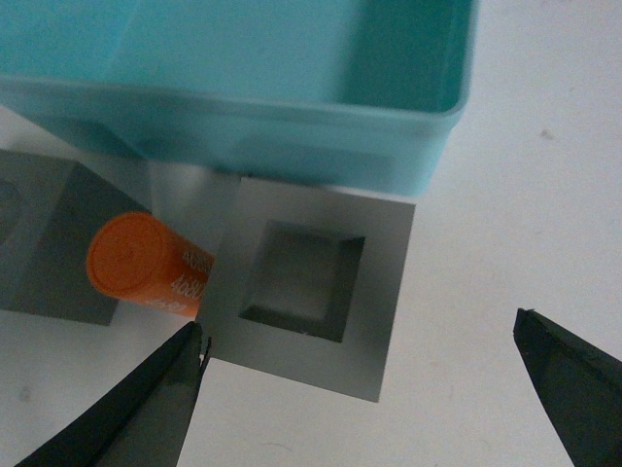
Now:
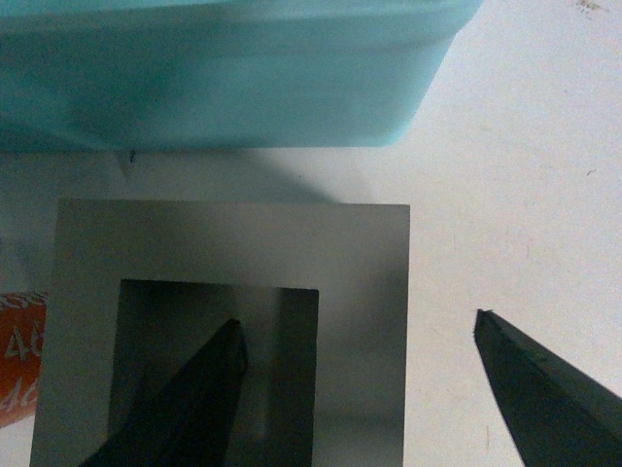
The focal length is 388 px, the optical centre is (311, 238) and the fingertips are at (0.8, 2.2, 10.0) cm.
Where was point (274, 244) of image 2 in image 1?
[348, 213]
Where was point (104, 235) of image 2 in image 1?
[262, 199]
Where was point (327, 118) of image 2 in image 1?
[377, 170]
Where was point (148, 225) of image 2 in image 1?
[283, 197]
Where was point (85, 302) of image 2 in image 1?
[248, 227]
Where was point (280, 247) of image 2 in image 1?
[351, 215]
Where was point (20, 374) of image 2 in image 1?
[195, 278]
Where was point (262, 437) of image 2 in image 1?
[321, 320]
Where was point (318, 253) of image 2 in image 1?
[369, 220]
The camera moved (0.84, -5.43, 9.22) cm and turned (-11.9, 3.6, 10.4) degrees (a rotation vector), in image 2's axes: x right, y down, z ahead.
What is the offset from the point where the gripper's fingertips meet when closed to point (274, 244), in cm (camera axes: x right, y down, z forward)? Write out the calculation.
In image 1: (348, 213)
Lens distortion: small
With the camera's turn undone = (348, 213) rotated by (11.9, -3.6, -10.4) degrees = (312, 126)
Disparity in y = 126 - 244 = -118 px
Pixels from centre = 126 - 238 = -112 px
Depth = (focal length * move down - pixels from centre * move ahead) / disparity = (388 * (-5.43) - (-112) * 9.22) / (-118) = (-2106.84 - (-1032.64)) / (-118) = -1074.2 / (-118) = 9.1 cm
Right of the camera = (x - centre x) * depth / focal length = (274 - 311) * 9.1 / 388 = -0.9 cm
Down from the camera = (y - centre y) * depth / focal length = (244 - 238) * 9.1 / 388 = 0.1 cm
Offset = (right, down, depth) - fingertips = (-0.9, 0.1, 9.1) - (0.8, 2.2, 10.0) = (-1.7, -2.1, -0.9) cm
Would the fingertips close on that exact spot? no
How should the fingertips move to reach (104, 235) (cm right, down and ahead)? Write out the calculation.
In image 1: (262, 199)
Lens distortion: small
With the camera's turn undone = (262, 199) rotated by (11.9, -3.6, -10.4) degrees = (220, 127)
Disparity in x = 220 - 104 = 116 px
Pixels from centre = 220 - 311 = -91 px
Depth = (focal length * move right - pixels from centre * move ahead) / disparity = (388 * 0.84 - (-91) * 9.22) / 116 = (325.92 - (-839.02)) / 116 = 1164.94 / 116 = 10.0 cm
Right of the camera = (x - centre x) * depth / focal length = (104 - 311) * 10.0 / 388 = -5.3 cm
Down from the camera = (y - centre y) * depth / focal length = (235 - 238) * 10.0 / 388 = -0.1 cm
Offset = (right, down, depth) - fingertips = (-5.3, -0.1, 10.0) - (0.8, 2.2, 10.0) = (-6.1, -2.3, 0.0) cm
Would the fingertips close on that exact spot? no
